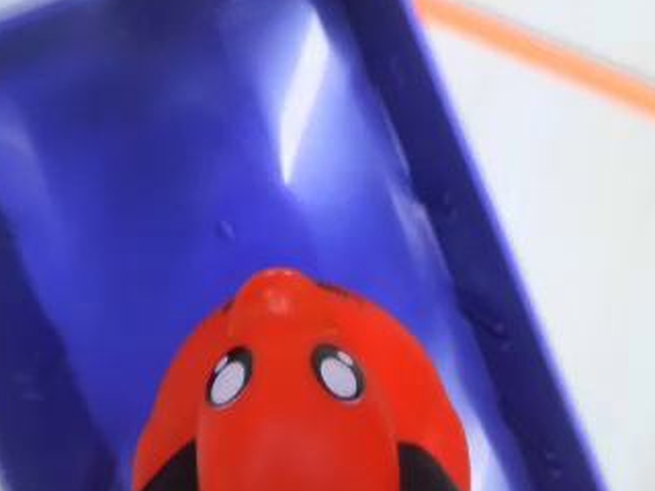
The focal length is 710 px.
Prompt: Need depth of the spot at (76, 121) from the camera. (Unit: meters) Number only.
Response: 0.207

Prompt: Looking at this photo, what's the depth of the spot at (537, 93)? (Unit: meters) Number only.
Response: 0.243

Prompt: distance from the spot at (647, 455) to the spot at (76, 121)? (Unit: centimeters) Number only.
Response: 20.3

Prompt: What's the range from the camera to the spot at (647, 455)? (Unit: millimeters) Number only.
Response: 234

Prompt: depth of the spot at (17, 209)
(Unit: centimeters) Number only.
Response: 20.0

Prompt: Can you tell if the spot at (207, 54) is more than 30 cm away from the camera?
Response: No

